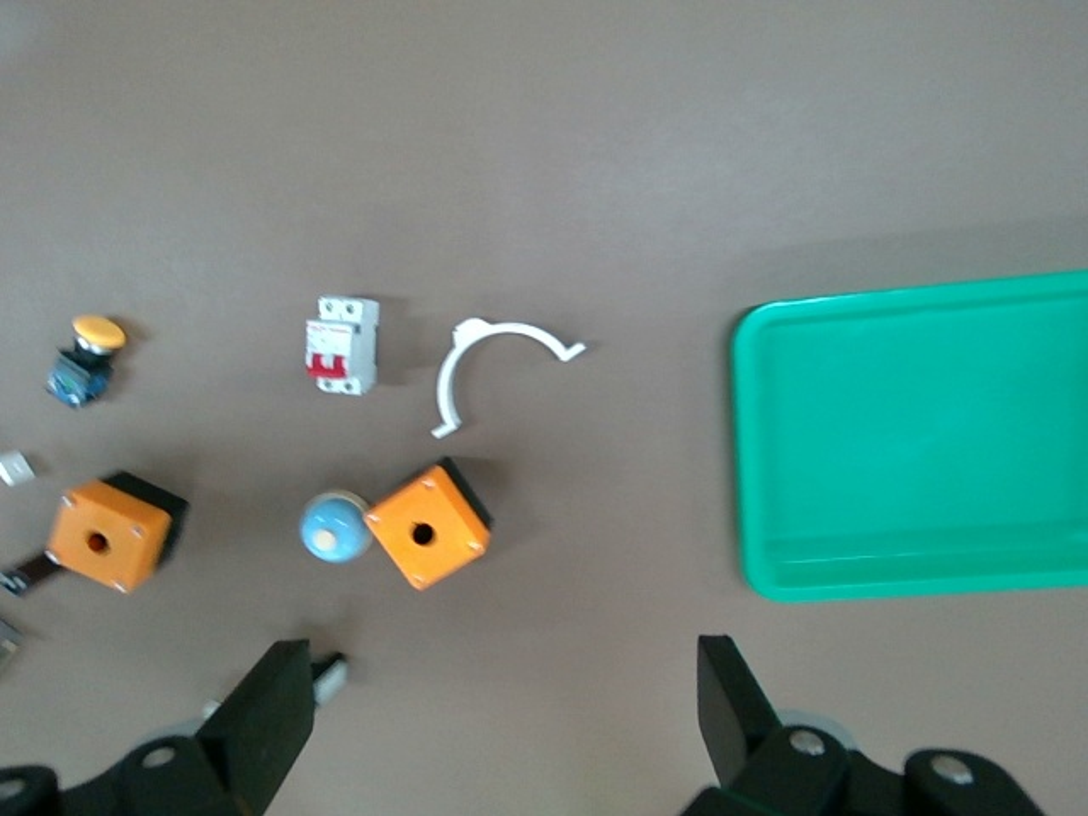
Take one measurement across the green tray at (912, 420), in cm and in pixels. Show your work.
True size ≈ 26.2 cm
Opposite edges: (907, 290), (923, 592)
Apparent size = √((923 − 907)² + (592 − 290)²) = 302 px
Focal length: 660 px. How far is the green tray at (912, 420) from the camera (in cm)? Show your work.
Depth = focal length × true size / apparent size = 660 × 26.2 / 302 = 57.3 cm
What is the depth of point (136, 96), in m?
0.545
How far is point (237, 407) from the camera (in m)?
0.605
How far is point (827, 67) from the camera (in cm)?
49.8
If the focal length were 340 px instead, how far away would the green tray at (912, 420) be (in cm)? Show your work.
Depth = focal length × true size / apparent size = 340 × 26.2 / 302 = 29.5 cm
